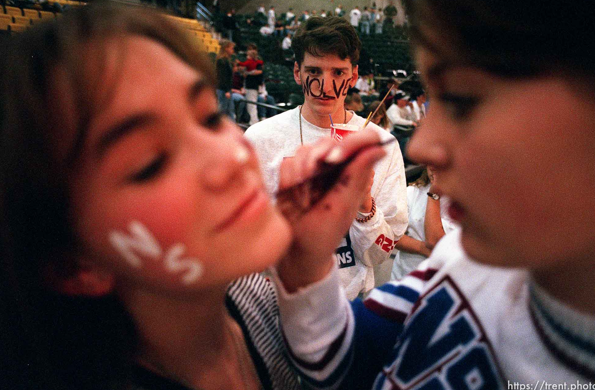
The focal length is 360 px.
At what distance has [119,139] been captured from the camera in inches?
17.4

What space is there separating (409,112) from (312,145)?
5.68 m

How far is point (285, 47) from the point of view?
11137mm

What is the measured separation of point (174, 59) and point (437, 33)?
36cm

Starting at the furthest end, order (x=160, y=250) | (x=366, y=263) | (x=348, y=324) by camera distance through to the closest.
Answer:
1. (x=366, y=263)
2. (x=348, y=324)
3. (x=160, y=250)

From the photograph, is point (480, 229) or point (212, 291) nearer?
point (480, 229)

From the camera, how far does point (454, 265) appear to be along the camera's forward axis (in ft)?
2.14

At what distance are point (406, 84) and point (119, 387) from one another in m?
5.43

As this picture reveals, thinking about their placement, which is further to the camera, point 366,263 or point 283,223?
point 366,263

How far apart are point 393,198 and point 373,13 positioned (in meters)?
15.0

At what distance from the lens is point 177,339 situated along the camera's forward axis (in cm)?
62

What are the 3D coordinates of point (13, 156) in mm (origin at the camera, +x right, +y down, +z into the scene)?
(-356, -48, 453)

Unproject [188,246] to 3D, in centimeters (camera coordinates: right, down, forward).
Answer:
(-14, 6, 45)

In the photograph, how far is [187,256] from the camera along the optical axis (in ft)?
1.49

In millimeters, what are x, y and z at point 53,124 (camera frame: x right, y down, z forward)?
(-301, -88, 447)

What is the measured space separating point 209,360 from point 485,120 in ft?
1.98

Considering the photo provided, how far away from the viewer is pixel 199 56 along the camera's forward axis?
24.3 inches

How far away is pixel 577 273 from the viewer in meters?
0.47

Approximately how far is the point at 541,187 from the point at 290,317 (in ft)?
1.46

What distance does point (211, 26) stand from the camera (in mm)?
12375

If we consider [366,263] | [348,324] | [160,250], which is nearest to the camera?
[160,250]

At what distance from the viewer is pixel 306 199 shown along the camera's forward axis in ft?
2.10

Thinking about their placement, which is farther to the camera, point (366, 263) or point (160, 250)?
point (366, 263)
